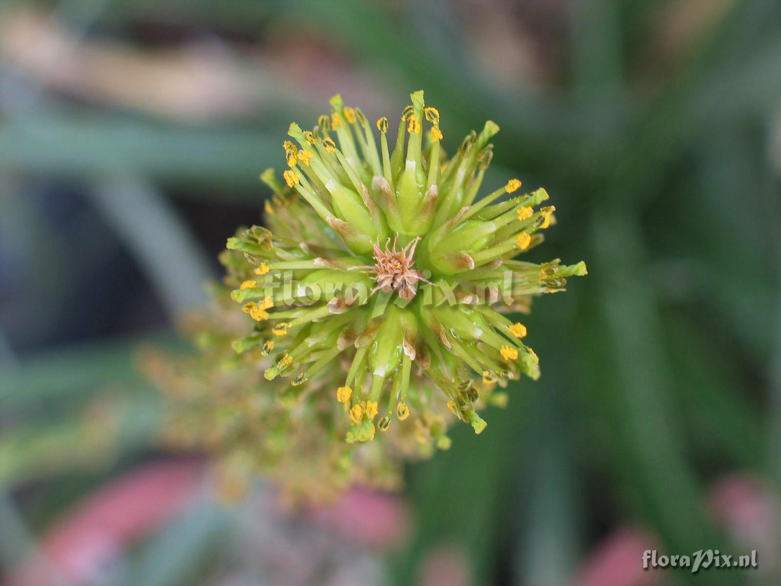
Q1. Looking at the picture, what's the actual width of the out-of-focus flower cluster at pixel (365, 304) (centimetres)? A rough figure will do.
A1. 3 cm

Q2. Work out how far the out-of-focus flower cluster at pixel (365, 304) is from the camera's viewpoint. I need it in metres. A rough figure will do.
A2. 0.10 m

